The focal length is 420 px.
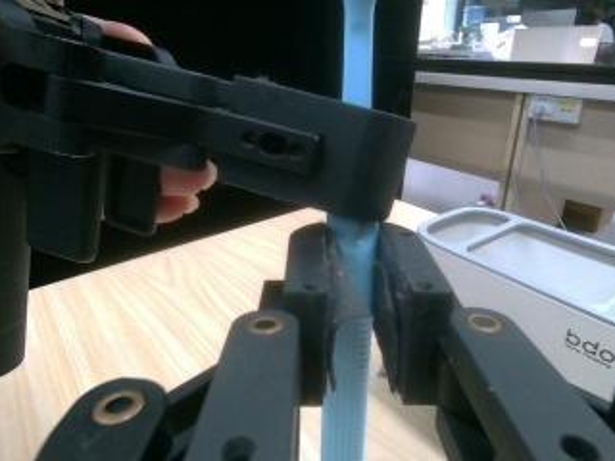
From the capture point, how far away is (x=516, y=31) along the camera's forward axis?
1539 mm

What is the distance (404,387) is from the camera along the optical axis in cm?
7.7

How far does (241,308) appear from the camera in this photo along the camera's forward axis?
0.373 meters

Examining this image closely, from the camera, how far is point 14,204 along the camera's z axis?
124mm

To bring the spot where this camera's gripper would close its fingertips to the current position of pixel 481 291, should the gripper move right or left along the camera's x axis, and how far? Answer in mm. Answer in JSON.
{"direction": "right", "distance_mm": 82}

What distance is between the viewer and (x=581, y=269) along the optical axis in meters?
0.242

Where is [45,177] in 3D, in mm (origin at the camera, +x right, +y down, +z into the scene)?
(-64, -13, 102)

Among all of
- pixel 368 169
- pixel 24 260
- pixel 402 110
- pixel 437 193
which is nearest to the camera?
pixel 368 169

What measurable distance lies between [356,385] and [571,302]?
140 millimetres

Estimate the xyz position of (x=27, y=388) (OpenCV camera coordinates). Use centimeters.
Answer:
(-19.4, 11.0, 29.1)

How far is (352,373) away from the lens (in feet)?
0.300

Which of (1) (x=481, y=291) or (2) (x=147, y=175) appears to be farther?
(1) (x=481, y=291)

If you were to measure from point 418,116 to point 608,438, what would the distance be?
1.967 meters

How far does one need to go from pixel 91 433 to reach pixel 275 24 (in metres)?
0.989

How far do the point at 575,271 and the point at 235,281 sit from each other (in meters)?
0.288

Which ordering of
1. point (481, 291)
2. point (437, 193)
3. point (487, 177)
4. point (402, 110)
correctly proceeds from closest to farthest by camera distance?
point (481, 291) < point (402, 110) < point (487, 177) < point (437, 193)

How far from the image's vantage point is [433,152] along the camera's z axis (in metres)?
1.881

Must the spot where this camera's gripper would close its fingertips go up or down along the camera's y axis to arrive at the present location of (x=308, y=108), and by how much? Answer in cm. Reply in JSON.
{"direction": "up", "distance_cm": 3.2}

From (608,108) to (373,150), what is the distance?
1.602 metres

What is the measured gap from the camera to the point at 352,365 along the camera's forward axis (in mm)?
91

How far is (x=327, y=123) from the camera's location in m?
0.089

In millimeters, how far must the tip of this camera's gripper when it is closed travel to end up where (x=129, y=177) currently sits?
73

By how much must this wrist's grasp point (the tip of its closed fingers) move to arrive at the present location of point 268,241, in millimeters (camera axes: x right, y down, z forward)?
(-56, 6, 381)

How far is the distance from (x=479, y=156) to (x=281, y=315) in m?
1.812

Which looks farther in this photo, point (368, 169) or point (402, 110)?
point (402, 110)

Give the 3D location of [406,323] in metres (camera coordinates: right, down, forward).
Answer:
(0.018, 0.017, 0.074)

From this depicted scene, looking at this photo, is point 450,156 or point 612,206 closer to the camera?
point 612,206
